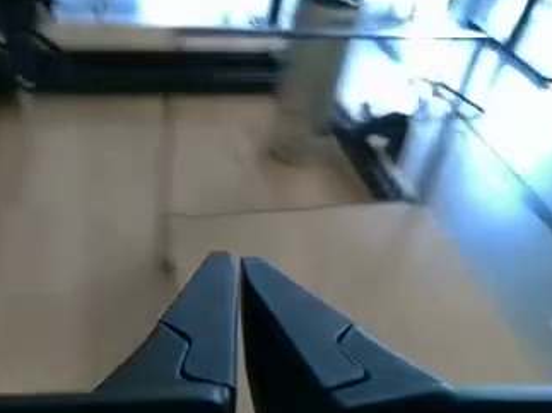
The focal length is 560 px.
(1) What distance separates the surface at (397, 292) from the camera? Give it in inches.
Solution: 14.9 inches
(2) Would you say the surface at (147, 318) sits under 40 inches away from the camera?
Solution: Yes
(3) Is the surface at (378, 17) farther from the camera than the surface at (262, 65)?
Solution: Yes
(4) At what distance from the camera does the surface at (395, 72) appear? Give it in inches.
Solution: 104.3 inches
